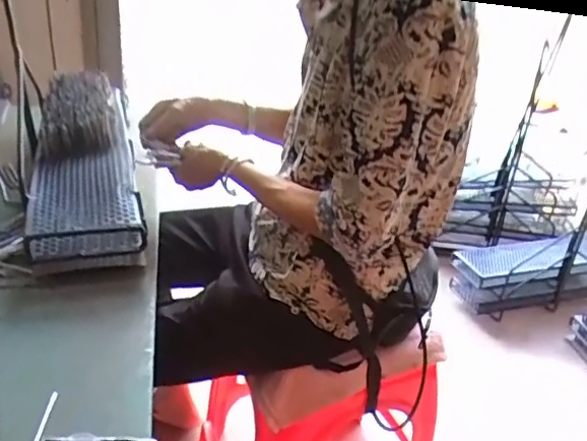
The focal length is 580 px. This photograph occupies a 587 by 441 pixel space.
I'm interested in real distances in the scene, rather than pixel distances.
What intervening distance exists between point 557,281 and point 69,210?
166.1 centimetres

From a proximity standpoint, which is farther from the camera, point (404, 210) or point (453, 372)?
point (453, 372)

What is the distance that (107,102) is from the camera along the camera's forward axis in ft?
3.57

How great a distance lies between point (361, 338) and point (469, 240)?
1.45m

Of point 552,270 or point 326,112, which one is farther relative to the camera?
point 552,270

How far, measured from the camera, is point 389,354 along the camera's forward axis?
875 mm

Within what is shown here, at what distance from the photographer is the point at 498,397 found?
179.7 cm

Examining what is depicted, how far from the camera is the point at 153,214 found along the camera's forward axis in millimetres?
999

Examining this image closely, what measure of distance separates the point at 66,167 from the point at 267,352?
1.400ft

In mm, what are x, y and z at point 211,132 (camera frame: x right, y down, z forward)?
(-138, -148, 973)

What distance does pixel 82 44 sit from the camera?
6.822 ft

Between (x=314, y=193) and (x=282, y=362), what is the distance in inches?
11.09

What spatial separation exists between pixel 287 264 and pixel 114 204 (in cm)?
25.7

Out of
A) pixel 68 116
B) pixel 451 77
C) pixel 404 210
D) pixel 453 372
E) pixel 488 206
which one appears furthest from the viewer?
pixel 488 206

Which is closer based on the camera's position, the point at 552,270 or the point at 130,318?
the point at 130,318

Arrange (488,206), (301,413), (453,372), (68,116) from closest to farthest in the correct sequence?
(301,413), (68,116), (453,372), (488,206)

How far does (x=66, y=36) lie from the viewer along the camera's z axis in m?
2.05

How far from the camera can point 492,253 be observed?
200.9 cm

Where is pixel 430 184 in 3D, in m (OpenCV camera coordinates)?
(0.179, -0.047, 0.757)

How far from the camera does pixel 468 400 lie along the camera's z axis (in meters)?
1.82

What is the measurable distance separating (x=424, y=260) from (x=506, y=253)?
4.235 feet

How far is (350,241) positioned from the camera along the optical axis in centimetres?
69.9

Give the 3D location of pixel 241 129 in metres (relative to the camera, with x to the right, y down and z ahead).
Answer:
(-0.092, -0.159, 1.013)
